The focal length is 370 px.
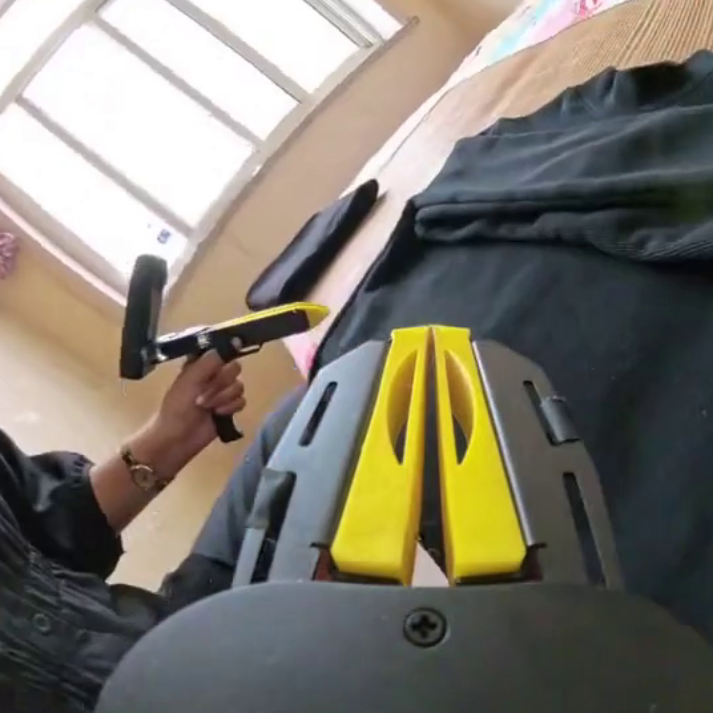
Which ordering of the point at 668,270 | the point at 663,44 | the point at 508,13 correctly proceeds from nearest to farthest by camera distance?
the point at 668,270 < the point at 663,44 < the point at 508,13

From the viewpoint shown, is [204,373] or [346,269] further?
[346,269]

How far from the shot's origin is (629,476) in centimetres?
14.4

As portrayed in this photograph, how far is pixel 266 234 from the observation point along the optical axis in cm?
152.1

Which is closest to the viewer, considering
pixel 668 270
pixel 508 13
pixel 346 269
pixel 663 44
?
pixel 668 270

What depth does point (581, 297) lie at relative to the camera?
21.9 cm

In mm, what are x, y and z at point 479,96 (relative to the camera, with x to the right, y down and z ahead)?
(254, -587, 682)

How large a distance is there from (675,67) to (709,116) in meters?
0.10

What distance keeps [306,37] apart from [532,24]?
3.847 feet

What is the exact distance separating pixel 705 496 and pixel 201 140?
1.86m

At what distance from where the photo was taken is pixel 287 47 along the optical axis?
1.41 meters

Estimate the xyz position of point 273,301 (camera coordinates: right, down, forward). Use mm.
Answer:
(-178, -114, 781)

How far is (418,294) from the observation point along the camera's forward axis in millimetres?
385

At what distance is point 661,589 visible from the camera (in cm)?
10.6

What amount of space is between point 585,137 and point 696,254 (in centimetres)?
21.1

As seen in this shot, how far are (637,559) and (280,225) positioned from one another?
1609 mm

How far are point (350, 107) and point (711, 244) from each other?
1.67 meters

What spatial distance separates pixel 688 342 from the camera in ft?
0.48

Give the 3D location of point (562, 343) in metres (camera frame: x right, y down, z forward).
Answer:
(0.132, -0.007, 0.215)

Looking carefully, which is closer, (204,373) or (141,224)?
(204,373)

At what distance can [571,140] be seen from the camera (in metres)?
0.30

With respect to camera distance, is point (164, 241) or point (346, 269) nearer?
point (346, 269)

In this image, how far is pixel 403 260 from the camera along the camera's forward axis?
43.4 cm
